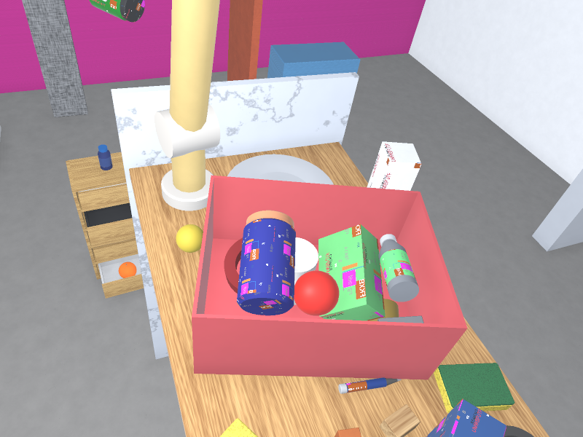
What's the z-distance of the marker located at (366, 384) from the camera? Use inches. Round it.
approximately 30 in
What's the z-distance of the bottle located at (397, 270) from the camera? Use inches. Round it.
approximately 30 in
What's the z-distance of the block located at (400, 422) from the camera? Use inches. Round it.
approximately 28 in
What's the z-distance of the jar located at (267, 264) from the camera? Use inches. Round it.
approximately 26 in
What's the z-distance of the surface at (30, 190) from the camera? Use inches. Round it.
approximately 88 in
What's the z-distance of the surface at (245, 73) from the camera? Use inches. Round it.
approximately 101 in
